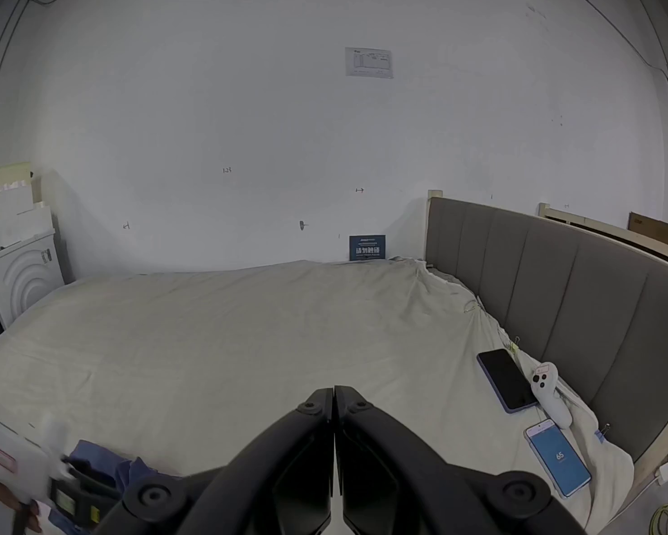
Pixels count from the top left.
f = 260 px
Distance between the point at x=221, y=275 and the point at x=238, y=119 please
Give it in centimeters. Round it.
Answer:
71 centimeters
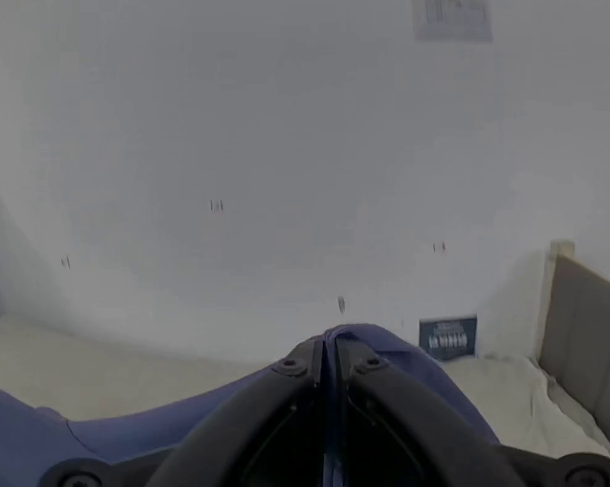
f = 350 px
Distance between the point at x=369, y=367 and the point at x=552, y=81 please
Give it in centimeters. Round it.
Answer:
105 centimeters
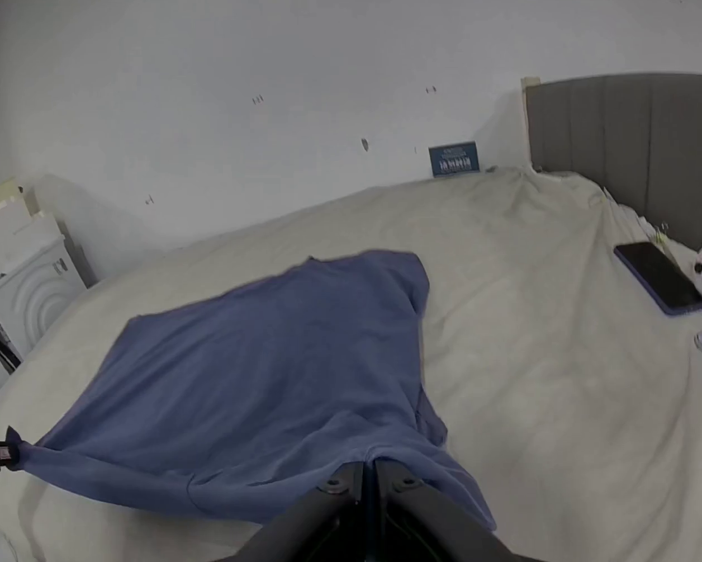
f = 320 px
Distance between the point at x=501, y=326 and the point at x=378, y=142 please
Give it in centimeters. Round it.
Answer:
96 centimeters
